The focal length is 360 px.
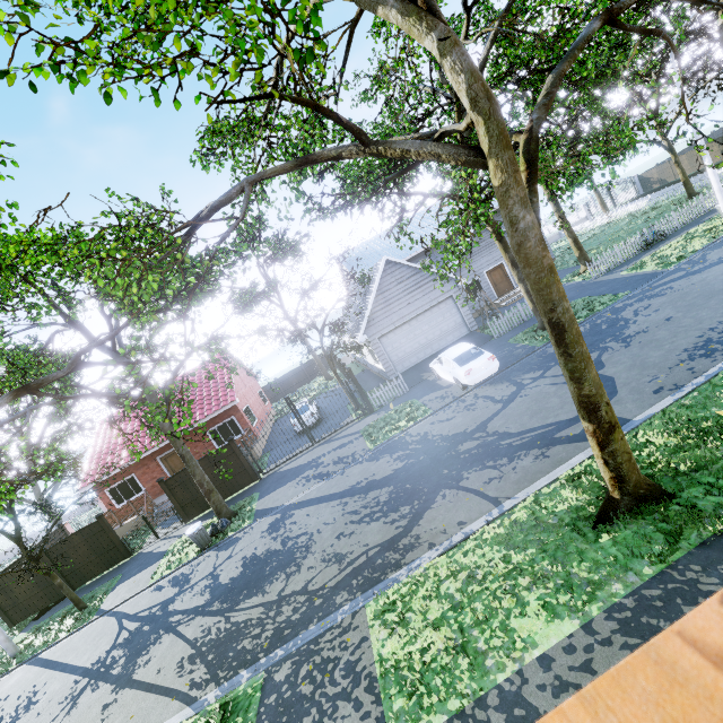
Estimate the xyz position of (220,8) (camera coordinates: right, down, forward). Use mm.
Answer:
(-1614, -4051, 4148)

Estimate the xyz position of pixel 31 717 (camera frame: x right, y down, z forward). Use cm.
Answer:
(-897, 967, 981)

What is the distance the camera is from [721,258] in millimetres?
13945

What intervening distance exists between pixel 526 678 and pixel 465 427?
781cm

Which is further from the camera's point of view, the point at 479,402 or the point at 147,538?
the point at 147,538

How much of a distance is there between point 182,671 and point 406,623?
5.94 metres

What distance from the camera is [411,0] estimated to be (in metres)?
5.16

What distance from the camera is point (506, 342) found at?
58.3ft

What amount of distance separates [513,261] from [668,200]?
75.1 feet

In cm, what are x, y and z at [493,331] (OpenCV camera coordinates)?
(703, -160, 1930)

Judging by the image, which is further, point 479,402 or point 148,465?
point 148,465

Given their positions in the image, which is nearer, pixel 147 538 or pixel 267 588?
pixel 267 588

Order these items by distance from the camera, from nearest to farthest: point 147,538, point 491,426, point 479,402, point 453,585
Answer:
point 453,585 → point 491,426 → point 479,402 → point 147,538

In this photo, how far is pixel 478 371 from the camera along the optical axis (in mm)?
14398

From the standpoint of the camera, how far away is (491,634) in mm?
5410

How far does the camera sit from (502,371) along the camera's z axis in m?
15.0

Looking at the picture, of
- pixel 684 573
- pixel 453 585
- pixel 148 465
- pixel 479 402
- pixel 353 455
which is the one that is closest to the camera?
pixel 684 573

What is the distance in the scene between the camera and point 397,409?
1709cm

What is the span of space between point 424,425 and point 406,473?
10.4ft

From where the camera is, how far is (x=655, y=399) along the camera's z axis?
8.50 meters

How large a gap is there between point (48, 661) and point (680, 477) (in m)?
19.2

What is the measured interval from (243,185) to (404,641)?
8735 mm

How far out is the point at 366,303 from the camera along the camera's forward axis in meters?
20.8
